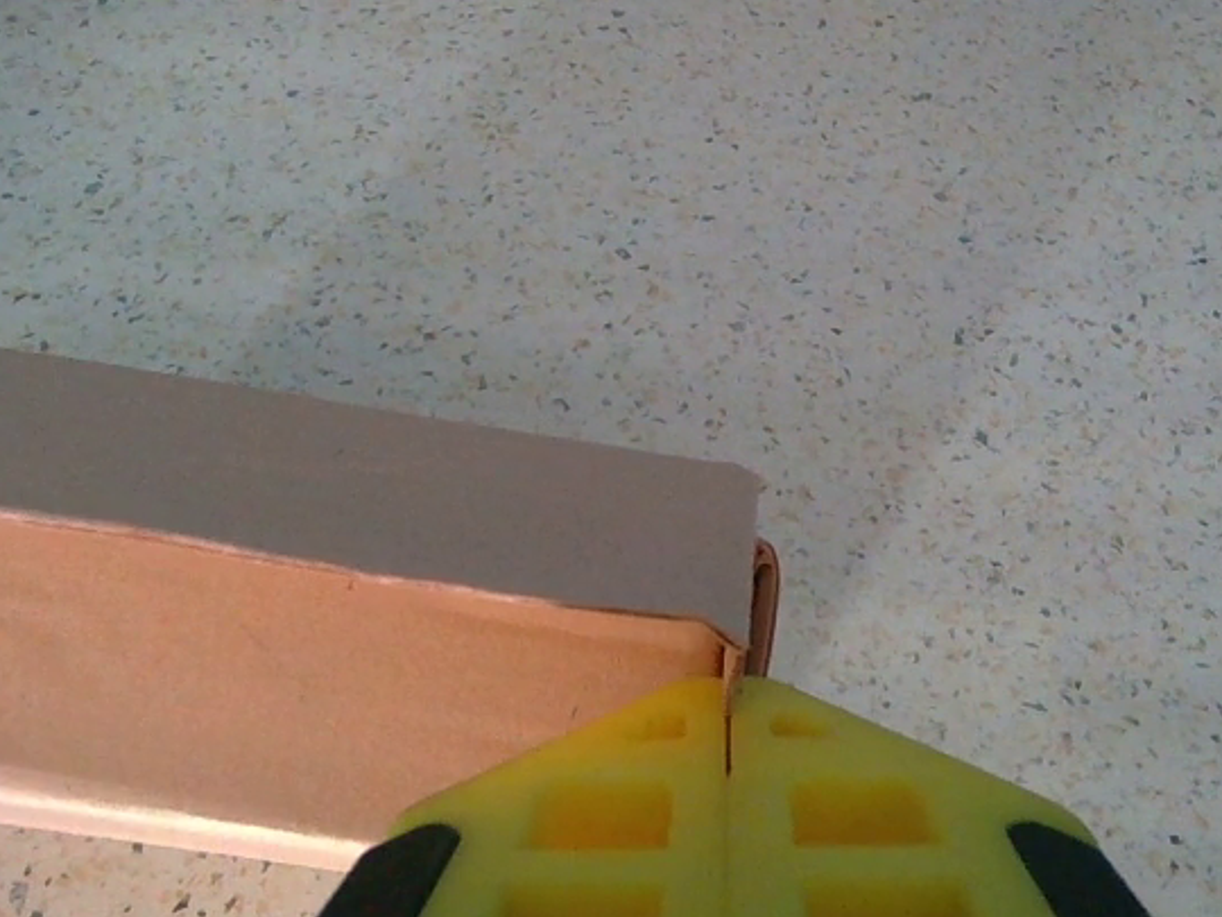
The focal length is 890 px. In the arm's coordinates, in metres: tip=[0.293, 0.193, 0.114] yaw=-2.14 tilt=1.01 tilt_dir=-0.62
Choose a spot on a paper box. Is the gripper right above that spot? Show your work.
Paper box: at (329, 630)
Going straight down, the gripper lands at: (689, 833)
Error right in the image: about -0.045 m
Error up in the image: about 0.011 m
Image right, in the arm's axes = (cos(yaw), sin(yaw)) = (cos(-2.14), sin(-2.14)) = (-0.539, -0.842)
Image up, in the arm's axes = (-sin(yaw), cos(yaw)) = (0.842, -0.539)
Move = error right * image right + error up * image up = -0.045 * (-0.539, -0.842) + 0.011 * (0.842, -0.539) = (0.034, 0.032) m
Target = tip + move = (0.293, 0.193) + (0.034, 0.032) = (0.327, 0.225) m
Distance to move = sqrt(0.034^2 + 0.032^2) = 0.047 m
Lined up (within 0.02 m)? 0.047 >= 0.02, so no
